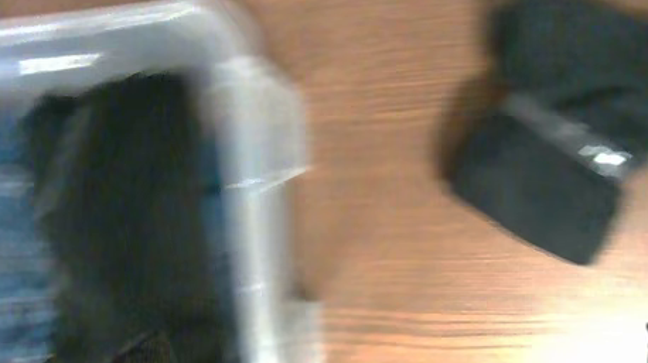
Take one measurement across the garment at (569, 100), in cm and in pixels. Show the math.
Real size ≈ 15.3 cm
Edge pixels: (491, 216), (629, 14)
Size in pixels = √((629 - 491)² + (216 - 14)²) = 245 px
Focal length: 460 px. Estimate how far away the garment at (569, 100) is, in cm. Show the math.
Distance from the camera = focal length · real size / size in pixels = 460 · 15.3 / 245 = 28.7 cm
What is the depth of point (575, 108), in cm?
27.3
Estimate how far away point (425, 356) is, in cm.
35.2
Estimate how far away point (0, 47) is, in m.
0.237
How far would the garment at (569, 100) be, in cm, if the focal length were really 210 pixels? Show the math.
Distance from the camera = focal length · real size / size in pixels = 210 · 15.3 / 245 = 13.1 cm
